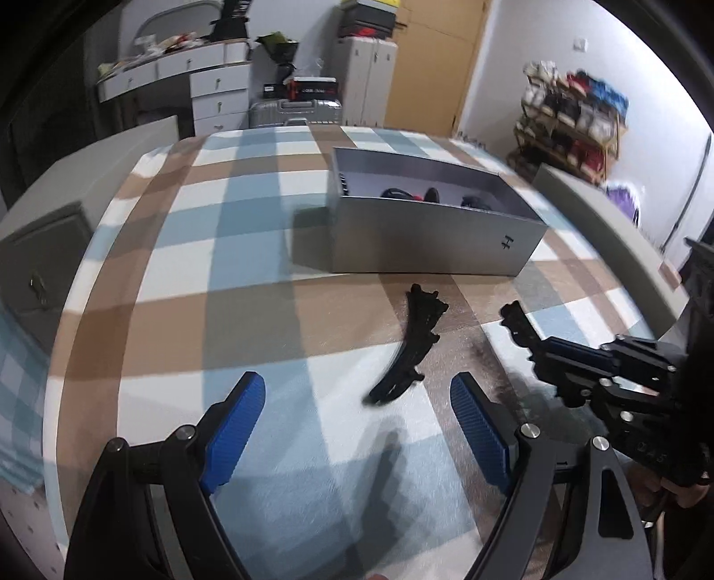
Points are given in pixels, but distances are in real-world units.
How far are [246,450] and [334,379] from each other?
0.06 m

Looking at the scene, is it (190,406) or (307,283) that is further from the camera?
(307,283)

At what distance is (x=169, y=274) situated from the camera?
18.0 centimetres

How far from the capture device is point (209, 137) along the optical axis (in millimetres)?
367

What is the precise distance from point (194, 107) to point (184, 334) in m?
1.65

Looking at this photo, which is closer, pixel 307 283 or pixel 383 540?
pixel 383 540

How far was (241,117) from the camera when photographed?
3.950 ft

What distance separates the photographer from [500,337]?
186 millimetres

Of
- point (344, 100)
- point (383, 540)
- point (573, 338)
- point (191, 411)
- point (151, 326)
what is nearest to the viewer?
point (383, 540)

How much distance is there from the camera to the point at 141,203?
23.8 cm

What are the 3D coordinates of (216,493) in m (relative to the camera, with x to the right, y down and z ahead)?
(-0.070, 0.093, 0.099)

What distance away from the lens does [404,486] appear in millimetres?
116

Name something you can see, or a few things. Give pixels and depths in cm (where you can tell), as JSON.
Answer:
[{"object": "grey cabinet", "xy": [45, 250]}, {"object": "checked tablecloth", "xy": [201, 277], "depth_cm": 18.3}, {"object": "shoe rack", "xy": [576, 116]}, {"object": "grey box", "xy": [429, 243], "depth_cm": 19.1}]

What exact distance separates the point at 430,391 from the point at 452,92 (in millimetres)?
2560

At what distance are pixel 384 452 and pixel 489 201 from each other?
0.27 metres

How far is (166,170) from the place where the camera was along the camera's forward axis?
292 mm

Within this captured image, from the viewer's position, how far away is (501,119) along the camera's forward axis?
5.147 feet

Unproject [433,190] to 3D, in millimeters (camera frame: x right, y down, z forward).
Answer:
(62, -94, 205)
